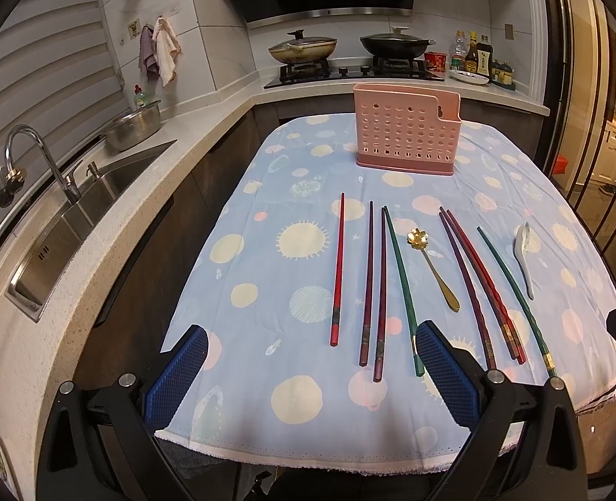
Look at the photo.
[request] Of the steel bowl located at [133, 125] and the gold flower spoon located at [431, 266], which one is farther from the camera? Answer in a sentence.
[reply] I'd go with the steel bowl.
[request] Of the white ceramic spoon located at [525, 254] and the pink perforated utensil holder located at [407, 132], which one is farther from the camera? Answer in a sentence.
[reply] I'd go with the pink perforated utensil holder.
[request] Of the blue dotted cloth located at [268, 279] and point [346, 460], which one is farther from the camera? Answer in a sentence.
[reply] I'd go with the blue dotted cloth located at [268, 279].
